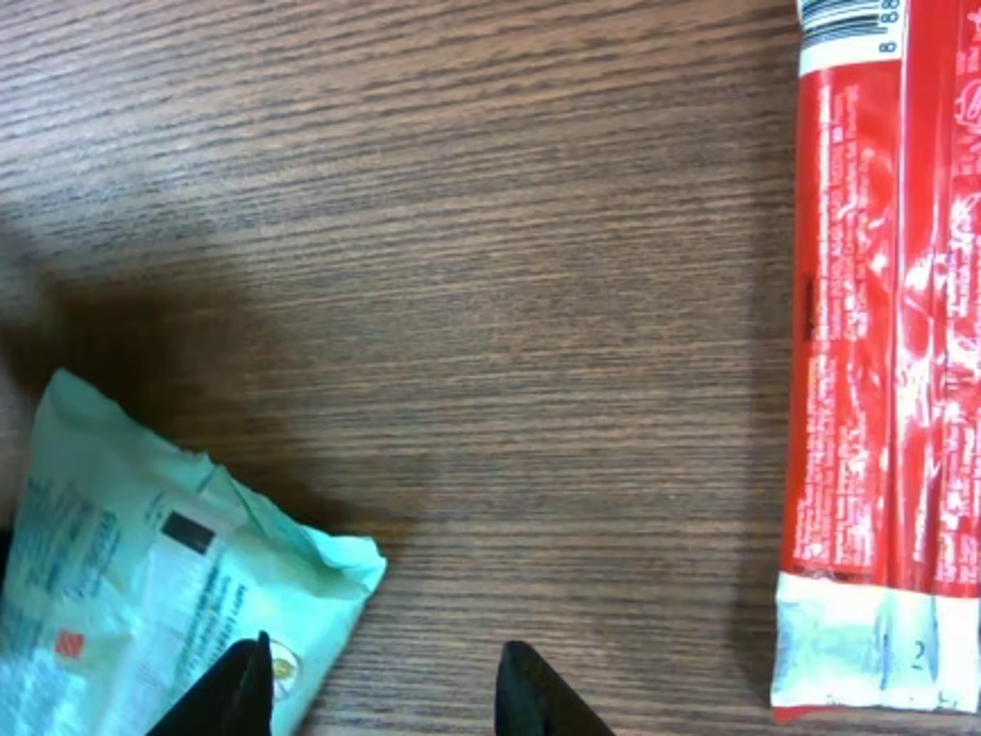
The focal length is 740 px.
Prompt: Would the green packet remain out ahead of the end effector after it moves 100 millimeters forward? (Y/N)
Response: N.

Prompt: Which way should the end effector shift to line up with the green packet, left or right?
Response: Left.

